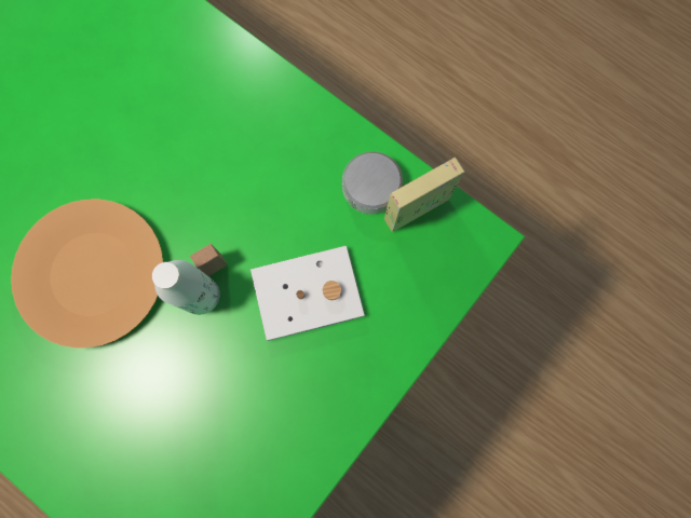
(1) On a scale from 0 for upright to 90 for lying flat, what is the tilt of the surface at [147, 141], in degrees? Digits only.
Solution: 90
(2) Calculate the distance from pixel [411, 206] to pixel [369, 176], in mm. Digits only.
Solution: 99
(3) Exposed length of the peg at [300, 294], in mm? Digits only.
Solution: 14
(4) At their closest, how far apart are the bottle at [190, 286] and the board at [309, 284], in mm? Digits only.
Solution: 51
